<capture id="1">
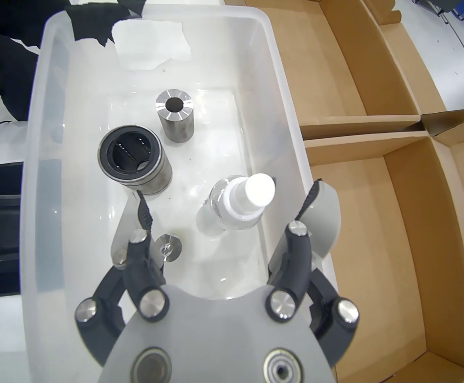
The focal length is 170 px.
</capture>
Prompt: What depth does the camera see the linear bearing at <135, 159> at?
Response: about 188 millimeters

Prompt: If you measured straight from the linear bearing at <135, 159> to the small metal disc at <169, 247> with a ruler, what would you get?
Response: about 103 millimeters

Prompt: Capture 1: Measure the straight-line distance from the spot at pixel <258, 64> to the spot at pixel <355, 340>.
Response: about 347 millimeters

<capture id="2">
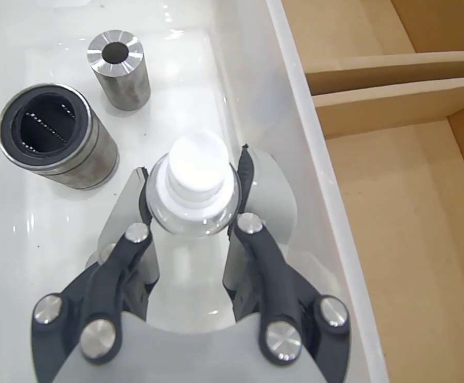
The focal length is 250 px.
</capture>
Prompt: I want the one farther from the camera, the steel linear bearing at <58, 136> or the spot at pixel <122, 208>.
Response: the steel linear bearing at <58, 136>

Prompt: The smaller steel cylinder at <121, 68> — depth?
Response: about 149 millimeters

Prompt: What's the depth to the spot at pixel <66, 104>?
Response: about 129 millimeters

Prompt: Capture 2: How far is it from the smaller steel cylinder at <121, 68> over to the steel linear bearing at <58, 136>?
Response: about 67 millimeters

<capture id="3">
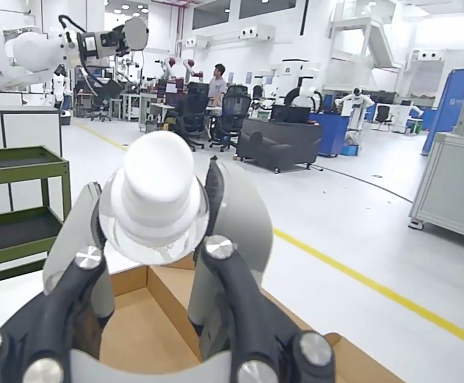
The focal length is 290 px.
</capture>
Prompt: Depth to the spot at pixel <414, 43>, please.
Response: about 5700 millimeters

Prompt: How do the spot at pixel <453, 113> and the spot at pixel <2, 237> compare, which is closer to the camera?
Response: the spot at pixel <2, 237>

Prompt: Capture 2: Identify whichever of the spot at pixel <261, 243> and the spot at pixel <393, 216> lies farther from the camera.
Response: the spot at pixel <393, 216>

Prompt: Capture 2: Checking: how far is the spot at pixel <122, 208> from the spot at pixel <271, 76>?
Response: about 105 millimeters

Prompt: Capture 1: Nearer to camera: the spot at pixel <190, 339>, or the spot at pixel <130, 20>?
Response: the spot at pixel <190, 339>

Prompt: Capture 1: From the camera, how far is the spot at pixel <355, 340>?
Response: about 195 millimeters

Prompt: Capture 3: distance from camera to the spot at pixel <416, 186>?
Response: about 3494 millimeters

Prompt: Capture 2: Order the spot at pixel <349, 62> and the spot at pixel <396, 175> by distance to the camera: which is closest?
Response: the spot at pixel <349, 62>

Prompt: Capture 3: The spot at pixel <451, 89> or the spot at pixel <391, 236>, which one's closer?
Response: the spot at pixel <391, 236>

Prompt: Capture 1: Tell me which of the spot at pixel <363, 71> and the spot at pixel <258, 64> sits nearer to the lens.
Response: the spot at pixel <258, 64>

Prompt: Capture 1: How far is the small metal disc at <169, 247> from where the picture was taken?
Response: about 155 millimeters

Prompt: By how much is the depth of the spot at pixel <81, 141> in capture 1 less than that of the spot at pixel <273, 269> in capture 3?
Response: 1620 millimeters

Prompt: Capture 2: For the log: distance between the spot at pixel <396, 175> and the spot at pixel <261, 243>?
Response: about 204 millimeters

